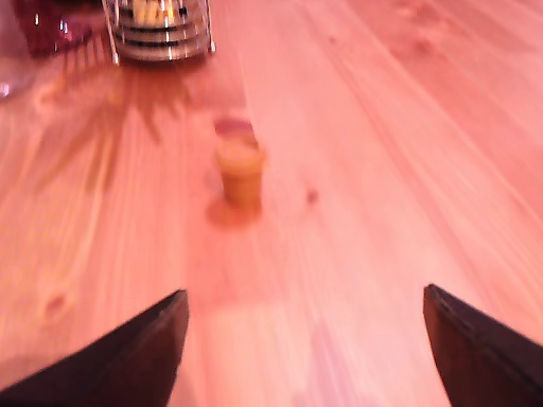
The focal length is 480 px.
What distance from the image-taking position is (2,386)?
185 millimetres

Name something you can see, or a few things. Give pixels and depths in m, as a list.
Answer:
- table [451,129]: 0.325 m
- coffee capsule [240,170]: 0.241 m

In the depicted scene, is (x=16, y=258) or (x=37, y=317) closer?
(x=37, y=317)

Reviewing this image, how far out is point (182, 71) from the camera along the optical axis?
0.401m

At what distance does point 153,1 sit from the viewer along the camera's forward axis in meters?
0.368

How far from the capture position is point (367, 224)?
0.252m

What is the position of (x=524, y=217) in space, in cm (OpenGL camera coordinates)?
(13.5, -0.8, -25.4)

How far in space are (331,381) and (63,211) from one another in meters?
0.169

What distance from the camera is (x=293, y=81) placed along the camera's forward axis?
0.385 meters

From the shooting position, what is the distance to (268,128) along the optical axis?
328 millimetres

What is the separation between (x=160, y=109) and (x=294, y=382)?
234 millimetres

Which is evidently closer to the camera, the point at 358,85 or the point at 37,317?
the point at 37,317

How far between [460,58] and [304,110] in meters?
0.169

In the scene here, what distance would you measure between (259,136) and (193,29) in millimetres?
135

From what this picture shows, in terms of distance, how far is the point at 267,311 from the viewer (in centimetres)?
20.9

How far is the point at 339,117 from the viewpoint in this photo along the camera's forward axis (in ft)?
1.116

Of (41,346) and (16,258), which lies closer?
(41,346)

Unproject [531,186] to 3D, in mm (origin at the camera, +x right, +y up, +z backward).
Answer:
(151, 10, -275)
